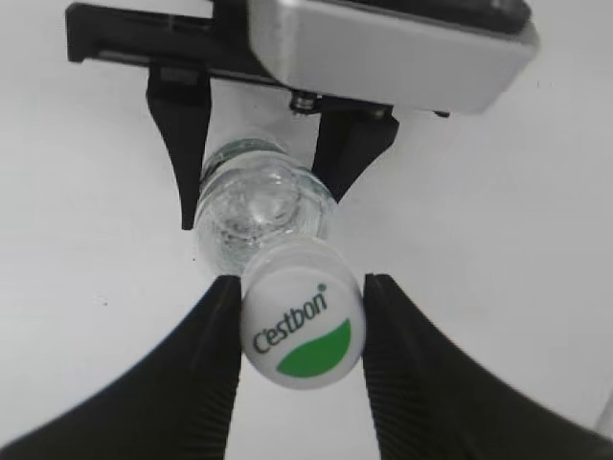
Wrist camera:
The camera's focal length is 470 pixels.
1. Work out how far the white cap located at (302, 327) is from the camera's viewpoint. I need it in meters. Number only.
0.105
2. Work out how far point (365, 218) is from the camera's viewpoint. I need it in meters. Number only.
0.300
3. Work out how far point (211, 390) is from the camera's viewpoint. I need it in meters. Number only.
0.087
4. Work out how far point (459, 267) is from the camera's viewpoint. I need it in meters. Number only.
0.323
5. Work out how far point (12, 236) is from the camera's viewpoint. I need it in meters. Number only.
0.259
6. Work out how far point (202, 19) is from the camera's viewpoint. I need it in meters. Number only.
0.176
